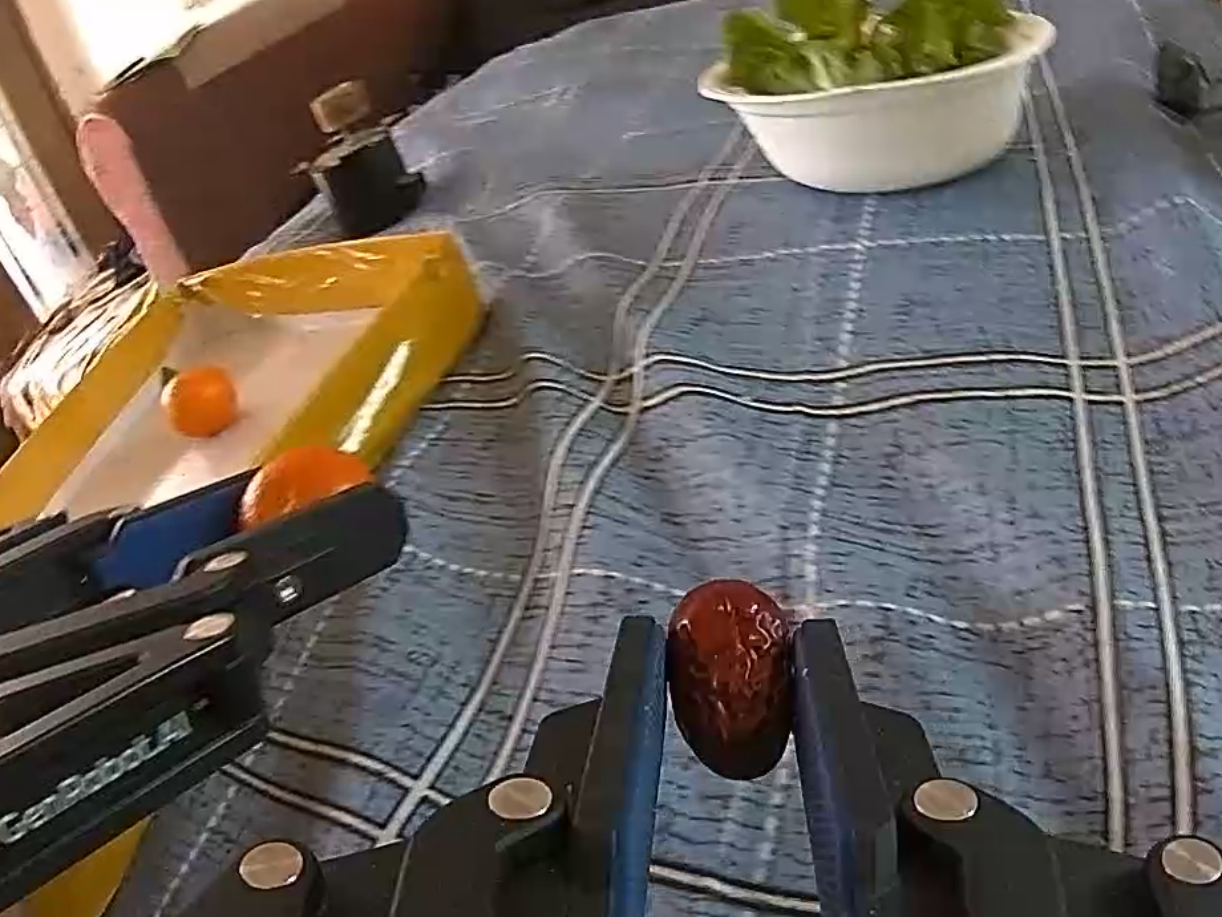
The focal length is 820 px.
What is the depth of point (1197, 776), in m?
0.13
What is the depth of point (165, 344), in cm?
39.3
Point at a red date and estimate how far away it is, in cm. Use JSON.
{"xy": [729, 693], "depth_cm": 11.7}
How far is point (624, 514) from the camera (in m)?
0.23
